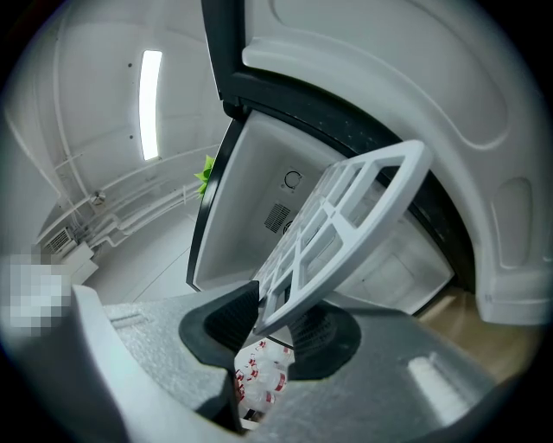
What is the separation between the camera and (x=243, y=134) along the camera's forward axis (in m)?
0.135

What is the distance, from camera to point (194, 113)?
74.98 inches

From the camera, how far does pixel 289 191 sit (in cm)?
31.0

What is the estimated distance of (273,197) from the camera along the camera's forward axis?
318 mm
